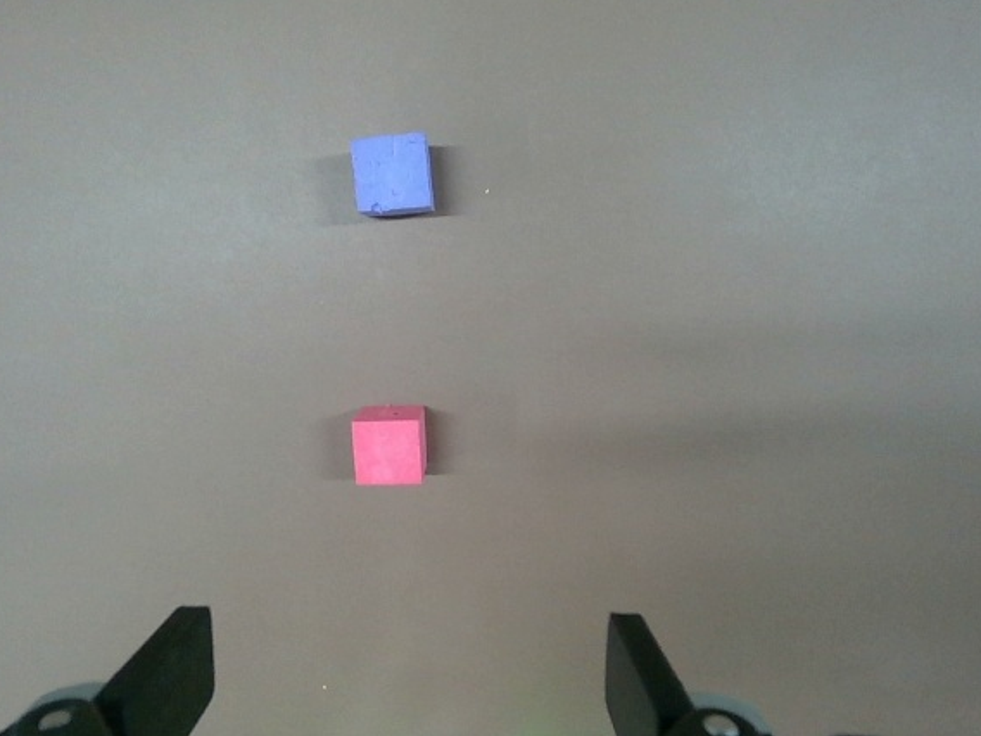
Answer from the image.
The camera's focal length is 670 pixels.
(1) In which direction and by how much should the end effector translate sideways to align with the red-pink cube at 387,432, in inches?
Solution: left 1.9 in
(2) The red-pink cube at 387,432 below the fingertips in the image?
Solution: no
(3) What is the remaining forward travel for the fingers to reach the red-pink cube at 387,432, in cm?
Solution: 43.2 cm
